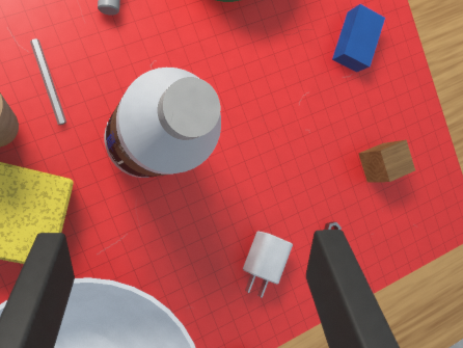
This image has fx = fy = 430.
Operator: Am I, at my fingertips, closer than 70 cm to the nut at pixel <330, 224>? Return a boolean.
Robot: True
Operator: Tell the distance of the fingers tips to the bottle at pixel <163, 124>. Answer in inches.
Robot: 5 in.
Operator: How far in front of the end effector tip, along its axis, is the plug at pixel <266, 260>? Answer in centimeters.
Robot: 18 cm.
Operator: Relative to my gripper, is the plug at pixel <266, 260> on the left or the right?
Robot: Right.
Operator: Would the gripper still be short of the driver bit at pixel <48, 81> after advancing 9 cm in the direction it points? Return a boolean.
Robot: True
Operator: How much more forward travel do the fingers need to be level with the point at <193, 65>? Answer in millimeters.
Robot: 273 mm.
